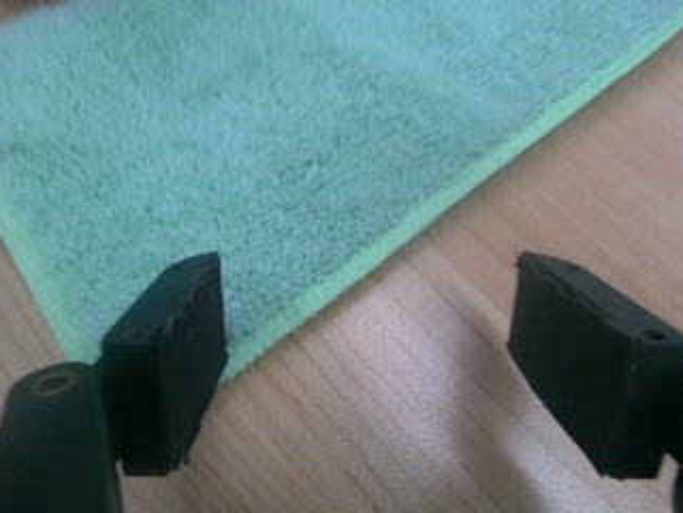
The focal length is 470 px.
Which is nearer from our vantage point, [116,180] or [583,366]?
[583,366]

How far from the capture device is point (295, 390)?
0.108 meters

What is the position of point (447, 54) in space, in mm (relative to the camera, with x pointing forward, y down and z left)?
(147, -64, -33)

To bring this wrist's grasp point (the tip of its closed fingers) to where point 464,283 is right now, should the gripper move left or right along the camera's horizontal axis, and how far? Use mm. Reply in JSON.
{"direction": "right", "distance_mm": 26}

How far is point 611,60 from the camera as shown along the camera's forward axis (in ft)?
0.496

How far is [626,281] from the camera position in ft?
0.403

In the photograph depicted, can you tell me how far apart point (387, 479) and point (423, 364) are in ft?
0.089

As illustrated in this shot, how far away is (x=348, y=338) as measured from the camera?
0.114 meters

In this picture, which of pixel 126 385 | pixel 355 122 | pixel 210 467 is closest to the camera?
pixel 126 385

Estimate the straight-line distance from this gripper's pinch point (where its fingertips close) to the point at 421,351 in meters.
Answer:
0.022

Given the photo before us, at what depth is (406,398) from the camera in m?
0.108

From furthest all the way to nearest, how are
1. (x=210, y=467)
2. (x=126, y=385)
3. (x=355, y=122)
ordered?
(x=355, y=122) → (x=210, y=467) → (x=126, y=385)

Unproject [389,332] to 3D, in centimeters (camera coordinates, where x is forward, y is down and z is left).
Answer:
(11.5, 1.9, -1.2)

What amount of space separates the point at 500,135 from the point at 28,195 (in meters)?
0.128

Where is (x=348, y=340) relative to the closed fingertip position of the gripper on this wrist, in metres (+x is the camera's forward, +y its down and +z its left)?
(0.001, 0.014, 0.004)

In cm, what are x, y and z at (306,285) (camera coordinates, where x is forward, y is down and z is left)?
(10.0, 0.6, 0.8)

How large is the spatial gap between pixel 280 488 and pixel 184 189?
7.4cm

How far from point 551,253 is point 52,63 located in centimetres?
16.0

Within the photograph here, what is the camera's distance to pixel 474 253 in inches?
4.92

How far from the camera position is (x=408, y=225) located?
113 mm

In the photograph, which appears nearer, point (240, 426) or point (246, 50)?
point (240, 426)

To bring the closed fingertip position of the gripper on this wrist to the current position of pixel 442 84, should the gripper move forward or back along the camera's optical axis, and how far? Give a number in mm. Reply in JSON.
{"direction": "forward", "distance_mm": 25}

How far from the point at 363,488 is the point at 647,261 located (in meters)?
0.094

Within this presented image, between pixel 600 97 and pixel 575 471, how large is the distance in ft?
0.375

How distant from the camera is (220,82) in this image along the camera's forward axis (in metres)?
0.139

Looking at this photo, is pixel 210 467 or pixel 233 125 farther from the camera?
pixel 233 125

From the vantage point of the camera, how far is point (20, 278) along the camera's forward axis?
0.111m
